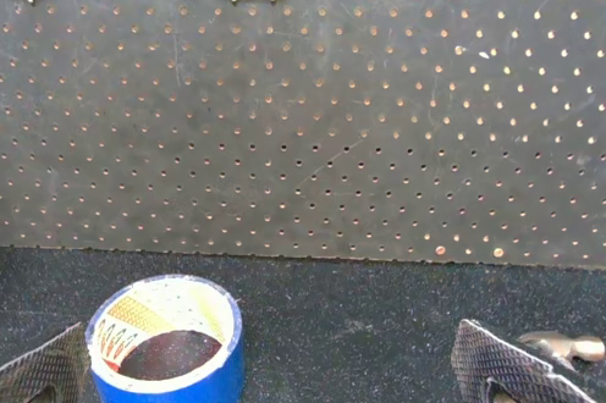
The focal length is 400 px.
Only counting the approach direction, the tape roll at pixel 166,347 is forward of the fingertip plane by 4.8 inches.
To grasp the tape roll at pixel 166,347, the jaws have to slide left.
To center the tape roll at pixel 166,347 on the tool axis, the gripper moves 2.9 inches to the left and 5.6 inches down.
